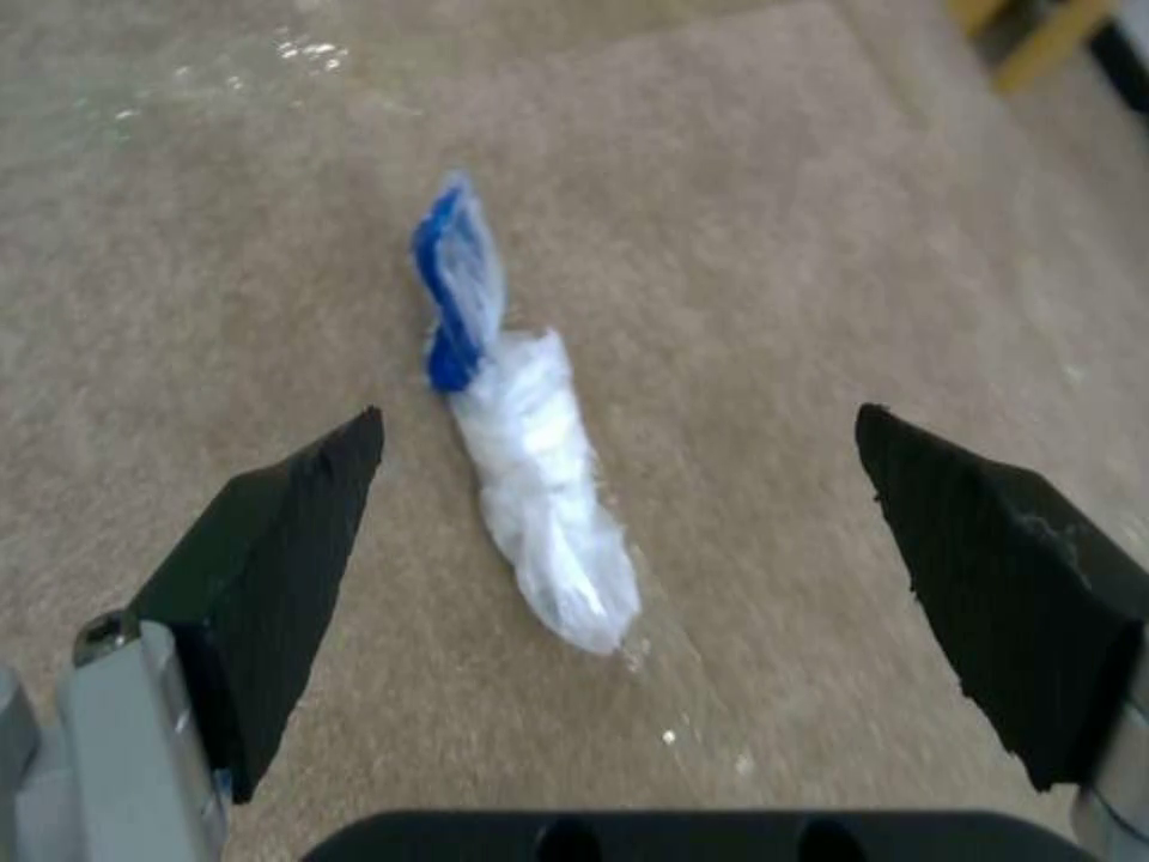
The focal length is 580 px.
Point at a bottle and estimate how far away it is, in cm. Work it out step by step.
Location: (539, 503)
Endpoints: (463, 441), (576, 396)
Span in pixels = sqrt((576 - 463)^2 + (441 - 396)^2) = 122 px
Actual span: about 5.7 cm
Distance from the camera = focal length * actual span / span in pixels = 580 * 5.7 / 122 = 27.1 cm
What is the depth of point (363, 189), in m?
0.304
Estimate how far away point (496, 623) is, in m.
0.265
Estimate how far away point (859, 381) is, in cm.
43.4
